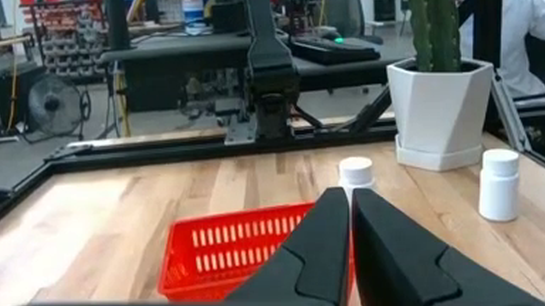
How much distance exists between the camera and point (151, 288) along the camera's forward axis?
1.403 feet

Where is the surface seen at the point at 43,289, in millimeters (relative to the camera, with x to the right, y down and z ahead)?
(-209, 125, 444)

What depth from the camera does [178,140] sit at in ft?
2.520

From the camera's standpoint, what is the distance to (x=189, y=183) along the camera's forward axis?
63.5cm

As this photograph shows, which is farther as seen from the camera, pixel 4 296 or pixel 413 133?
pixel 413 133

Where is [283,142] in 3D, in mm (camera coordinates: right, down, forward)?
(18, -17, 725)

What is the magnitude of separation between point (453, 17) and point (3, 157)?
3220mm

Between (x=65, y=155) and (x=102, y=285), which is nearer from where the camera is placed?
(x=102, y=285)

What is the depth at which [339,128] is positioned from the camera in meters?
0.746

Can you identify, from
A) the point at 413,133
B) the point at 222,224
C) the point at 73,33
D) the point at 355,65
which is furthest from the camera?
the point at 73,33

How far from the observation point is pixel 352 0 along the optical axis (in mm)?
3149

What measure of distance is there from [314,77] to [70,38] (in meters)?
3.263

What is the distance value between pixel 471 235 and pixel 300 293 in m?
0.437

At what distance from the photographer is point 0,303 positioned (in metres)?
0.431

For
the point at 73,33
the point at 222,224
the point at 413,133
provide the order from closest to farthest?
the point at 222,224, the point at 413,133, the point at 73,33

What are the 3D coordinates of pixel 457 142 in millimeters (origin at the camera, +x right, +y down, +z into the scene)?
(249, -14, 599)

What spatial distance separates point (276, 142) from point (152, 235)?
0.273 meters

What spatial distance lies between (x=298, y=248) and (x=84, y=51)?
3.958m

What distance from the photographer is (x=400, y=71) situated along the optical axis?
602 mm

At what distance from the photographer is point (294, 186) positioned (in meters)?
0.594

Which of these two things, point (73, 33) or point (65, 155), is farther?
point (73, 33)

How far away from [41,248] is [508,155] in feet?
1.662

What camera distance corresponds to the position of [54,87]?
3.344 meters
